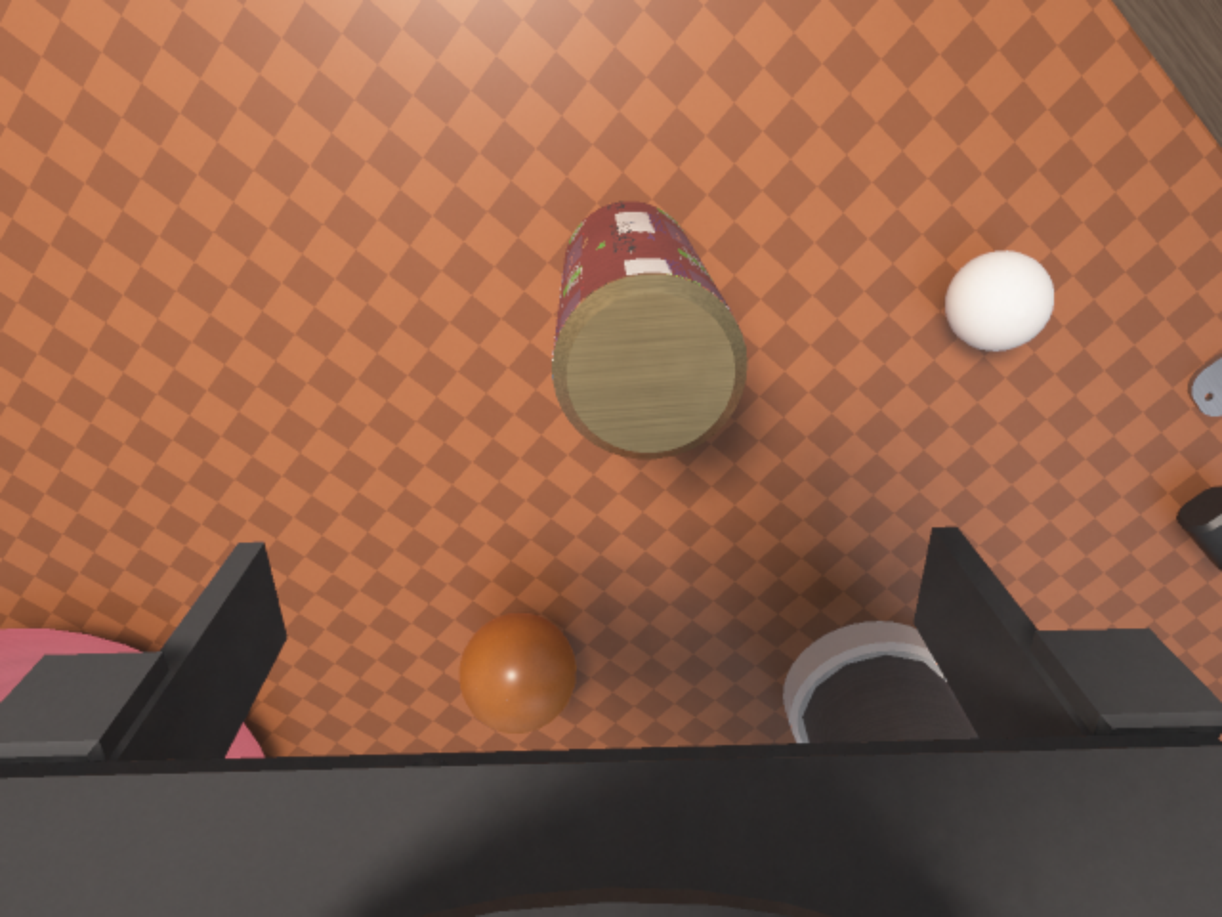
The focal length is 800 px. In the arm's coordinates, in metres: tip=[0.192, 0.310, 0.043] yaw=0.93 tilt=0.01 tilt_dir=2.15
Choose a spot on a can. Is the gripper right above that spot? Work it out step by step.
Can: at (644, 337)
Where the gripper would land: (595, 378)
Gap right in the picture ~ 0.013 m
Gap up in the picture ~ 0.011 m
Picture right, in the arm's axes = (cos(yaw), sin(yaw)) = (cos(0.93), sin(0.93)) = (0.598, 0.802)
Picture up, in the arm's axes = (-sin(yaw), cos(yaw)) = (-0.802, 0.598)
Move = gap right * picture right + gap up * picture up = 0.013 * (0.598, 0.802) + 0.011 * (-0.802, 0.598) = (-0.001, 0.017) m
New position = tip + move = (0.192, 0.310) + (-0.001, 0.017) = (0.191, 0.327) m
Distance to move = sqrt((-0.001)**2 + 0.017**2) = 0.017 m
Lined up (within 0.02 m)? 0.017 < 0.02, so yes
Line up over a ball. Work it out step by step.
Ball: at (999, 300)
Where the gripper would land: (595, 378)
Gap right in the picture ~ 0.155 m
Gap up in the picture ~ -0.008 m, ignoring height (the point only appears above the landing spot because of the viewpoint)
Picture right, in the arm's axes = (cos(yaw), sin(yaw)) = (cos(0.93), sin(0.93)) = (0.598, 0.802)
Picture up, in the arm's axes = (-sin(yaw), cos(yaw)) = (-0.802, 0.598)
Move = gap right * picture right + gap up * picture up = 0.155 * (0.598, 0.802) + (-0.008) * (-0.802, 0.598) = (0.099, 0.120) m
New position = tip + move = (0.192, 0.310) + (0.099, 0.120) = (0.291, 0.430) m
Distance to move = sqrt(0.099**2 + 0.120**2) = 0.156 m
Lined up before the move (within 0.02 m)? 0.156 >= 0.02, so no
